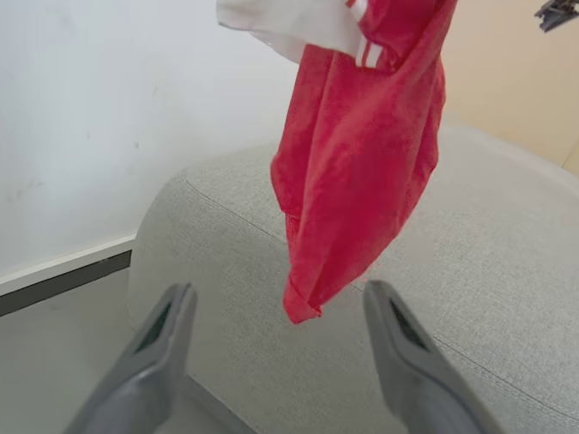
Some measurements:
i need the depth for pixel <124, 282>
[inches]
30.8 in

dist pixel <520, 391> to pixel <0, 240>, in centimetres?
66.4 cm

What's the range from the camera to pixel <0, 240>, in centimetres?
57.7 cm

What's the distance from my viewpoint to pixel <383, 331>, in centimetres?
8.9 cm

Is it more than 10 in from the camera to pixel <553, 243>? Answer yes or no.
yes

